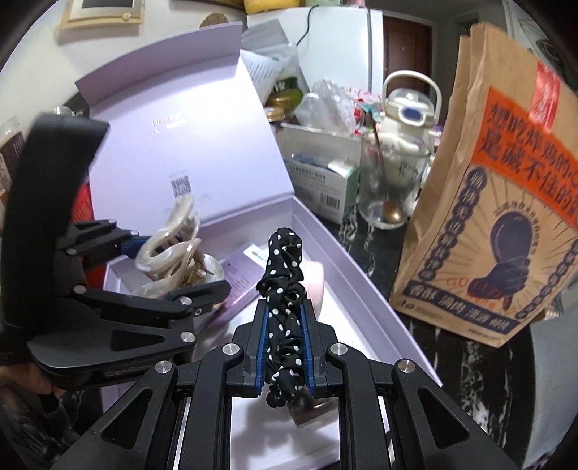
The estimated depth of the surface at (283, 232) from the camera is 134 mm.
The surface at (211, 334) is at a depth of 186 mm.
The scene depth at the surface at (233, 59) is 212 mm.
Relative to the camera, the surface at (462, 283) sits at a depth of 129 mm.
The estimated distance from the surface at (211, 334) to the surface at (258, 204) is 135 mm.
